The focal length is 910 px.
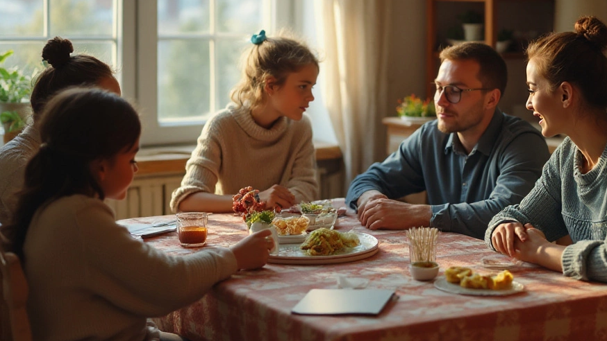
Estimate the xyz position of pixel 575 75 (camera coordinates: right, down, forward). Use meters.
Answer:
(0.64, -0.23, 2.12)

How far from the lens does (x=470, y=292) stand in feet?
5.99

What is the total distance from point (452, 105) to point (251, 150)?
27.3 inches

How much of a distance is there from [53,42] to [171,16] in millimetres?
1677

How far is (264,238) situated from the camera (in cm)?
206

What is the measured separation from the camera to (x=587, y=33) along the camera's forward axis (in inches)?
84.1

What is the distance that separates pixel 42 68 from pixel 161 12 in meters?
0.62

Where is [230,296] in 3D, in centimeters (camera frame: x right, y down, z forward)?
(-15, 26, 189)

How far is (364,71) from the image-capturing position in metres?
4.18

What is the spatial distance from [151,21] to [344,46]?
0.86 m

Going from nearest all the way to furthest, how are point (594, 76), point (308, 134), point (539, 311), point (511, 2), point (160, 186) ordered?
point (539, 311)
point (594, 76)
point (308, 134)
point (160, 186)
point (511, 2)

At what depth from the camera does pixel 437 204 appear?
306 cm

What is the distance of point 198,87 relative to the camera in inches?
166

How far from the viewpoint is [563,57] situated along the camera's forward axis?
2126 mm

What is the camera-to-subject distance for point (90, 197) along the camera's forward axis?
1831mm

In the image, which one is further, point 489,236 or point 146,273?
point 489,236

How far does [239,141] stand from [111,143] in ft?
3.99

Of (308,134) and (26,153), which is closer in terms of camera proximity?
(26,153)

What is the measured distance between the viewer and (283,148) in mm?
3102

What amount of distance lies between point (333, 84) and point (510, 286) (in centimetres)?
242

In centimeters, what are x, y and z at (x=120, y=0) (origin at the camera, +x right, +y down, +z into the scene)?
(-79, -73, 394)

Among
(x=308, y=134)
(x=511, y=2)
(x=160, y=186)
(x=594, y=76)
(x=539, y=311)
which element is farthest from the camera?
(x=511, y=2)

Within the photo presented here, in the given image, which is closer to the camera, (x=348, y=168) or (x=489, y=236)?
(x=489, y=236)
